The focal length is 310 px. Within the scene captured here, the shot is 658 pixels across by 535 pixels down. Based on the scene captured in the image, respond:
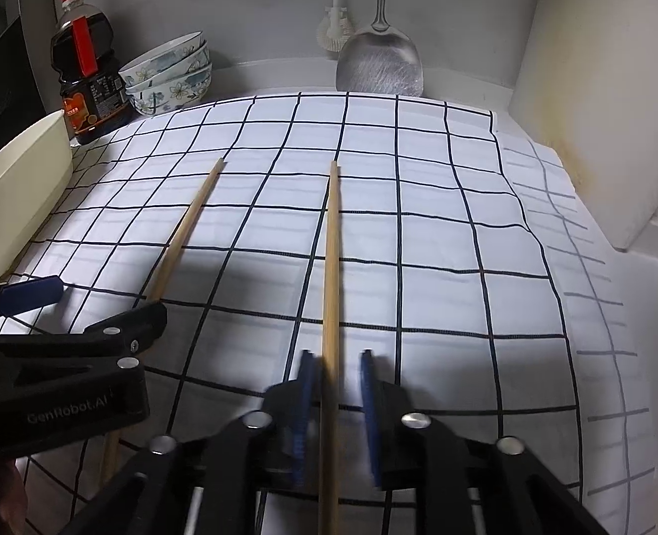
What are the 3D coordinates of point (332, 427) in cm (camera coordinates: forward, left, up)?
(11.0, -0.1, -6.3)

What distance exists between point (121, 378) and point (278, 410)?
1.91 inches

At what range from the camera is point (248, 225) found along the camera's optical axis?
18.7 cm

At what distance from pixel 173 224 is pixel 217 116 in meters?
0.152

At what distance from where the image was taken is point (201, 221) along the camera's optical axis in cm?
19.1

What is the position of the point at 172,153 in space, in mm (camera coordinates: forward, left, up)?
(259, 152, 114)

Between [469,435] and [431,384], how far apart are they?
29 millimetres

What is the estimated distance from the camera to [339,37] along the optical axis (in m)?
0.308

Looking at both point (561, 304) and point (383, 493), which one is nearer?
point (383, 493)

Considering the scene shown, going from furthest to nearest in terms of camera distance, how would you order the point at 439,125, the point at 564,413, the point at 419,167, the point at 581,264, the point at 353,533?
1. the point at 439,125
2. the point at 419,167
3. the point at 581,264
4. the point at 564,413
5. the point at 353,533

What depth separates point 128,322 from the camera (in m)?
0.108

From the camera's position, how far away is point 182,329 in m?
0.140

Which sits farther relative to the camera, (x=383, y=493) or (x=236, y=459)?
(x=383, y=493)

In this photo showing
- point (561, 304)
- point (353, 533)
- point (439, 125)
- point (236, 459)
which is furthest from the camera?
point (439, 125)

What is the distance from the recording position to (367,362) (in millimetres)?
121

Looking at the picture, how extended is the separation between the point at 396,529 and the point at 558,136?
1.212 ft

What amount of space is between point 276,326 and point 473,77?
1.376ft

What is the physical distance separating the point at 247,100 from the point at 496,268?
0.923ft

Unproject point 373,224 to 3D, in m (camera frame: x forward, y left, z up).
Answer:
(0.183, -0.027, 0.026)

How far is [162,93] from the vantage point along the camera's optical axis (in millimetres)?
280

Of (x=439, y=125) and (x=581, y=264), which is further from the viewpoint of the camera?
(x=439, y=125)

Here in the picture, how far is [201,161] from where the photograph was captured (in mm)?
242

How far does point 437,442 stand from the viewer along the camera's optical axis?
0.064 meters
